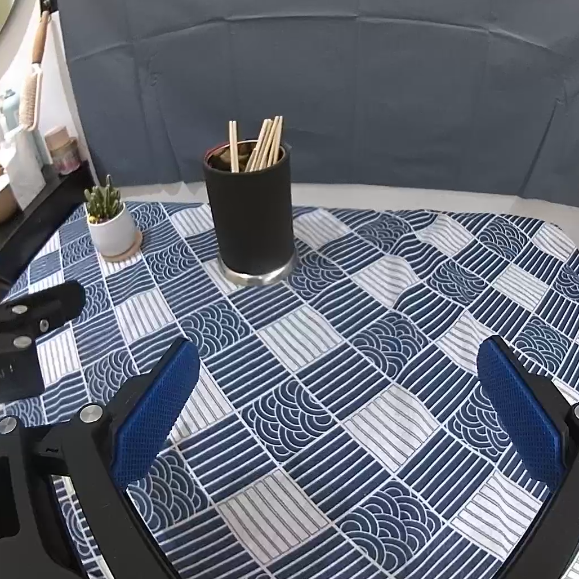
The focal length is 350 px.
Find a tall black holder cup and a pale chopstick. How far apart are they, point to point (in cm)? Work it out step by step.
Tall black holder cup: pixel (248, 203), depth ≈ 38.3 cm
Pale chopstick: pixel (232, 124), depth ≈ 42.0 cm
Difference across the image ≈ 11.5 cm
Depth difference = 42.0 − 38.3 = 3.7 cm
Straight-line distance = √(difference across the image² + depth difference²) = √(11.5² + 3.7²) = 12.1 cm
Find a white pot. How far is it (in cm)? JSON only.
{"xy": [114, 236], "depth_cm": 45.1}
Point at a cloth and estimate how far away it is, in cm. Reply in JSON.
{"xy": [339, 436], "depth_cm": 29.6}
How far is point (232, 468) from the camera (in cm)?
26.4
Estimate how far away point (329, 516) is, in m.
0.233
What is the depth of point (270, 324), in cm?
40.2
